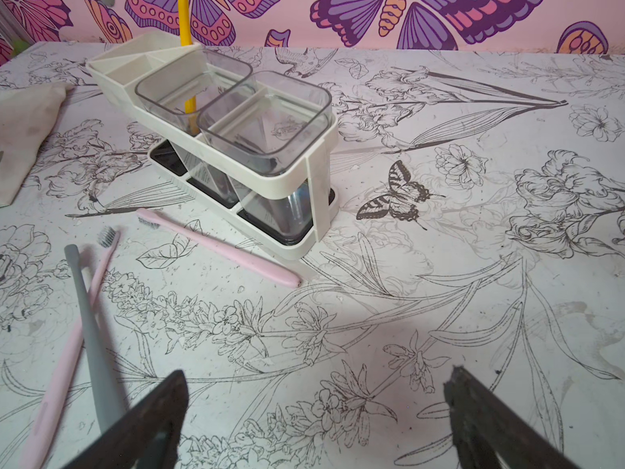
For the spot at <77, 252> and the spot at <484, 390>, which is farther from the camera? the spot at <77, 252>
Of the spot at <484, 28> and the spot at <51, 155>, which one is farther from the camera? the spot at <484, 28>
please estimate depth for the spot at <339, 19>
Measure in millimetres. ~458 mm
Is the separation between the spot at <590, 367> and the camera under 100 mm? no
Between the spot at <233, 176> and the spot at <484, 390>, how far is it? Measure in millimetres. ~170 mm
